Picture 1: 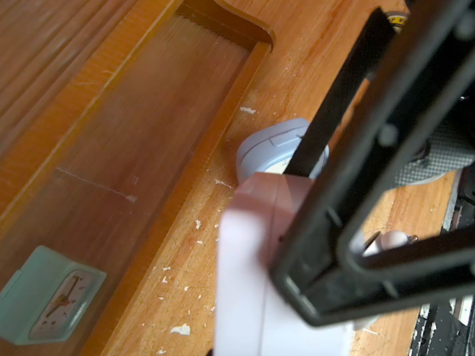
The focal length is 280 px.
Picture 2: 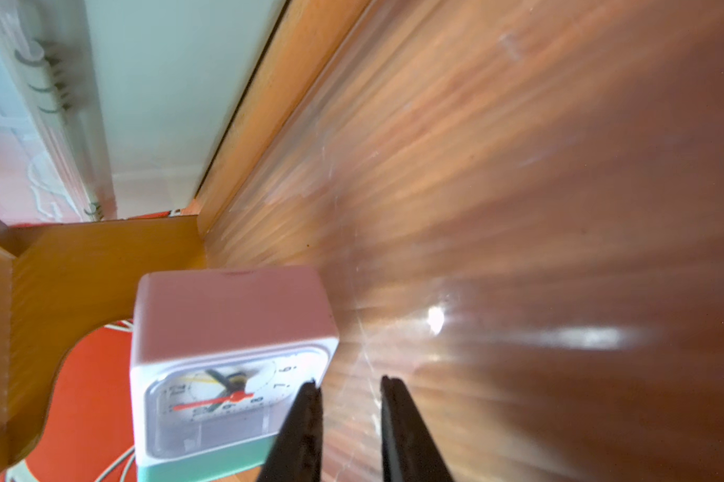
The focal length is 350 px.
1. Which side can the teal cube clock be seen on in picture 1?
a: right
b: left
b: left
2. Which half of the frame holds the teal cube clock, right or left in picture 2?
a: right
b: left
b: left
